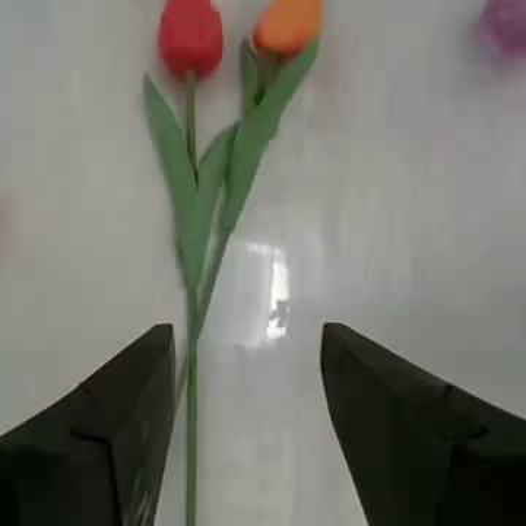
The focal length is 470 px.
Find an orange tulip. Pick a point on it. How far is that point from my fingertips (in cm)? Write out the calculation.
Where the fingertips would meet: at (250, 345), depth ≈ 10.9 cm
Orange tulip: at (288, 28), depth ≈ 24.9 cm
Forward = object depth − fingertip depth = 24.9 − 10.9 = 14.0 cm
Right of the fingertips ≈ 3.4 cm
Down from the fingertips ≈ -14.4 cm
Distance = √(forward² + right² + down²) = √(14.0² + 3.4² + (-14.4)²) = 20.4 cm
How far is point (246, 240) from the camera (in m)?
0.26
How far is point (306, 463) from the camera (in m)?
0.25
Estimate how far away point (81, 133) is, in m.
0.26
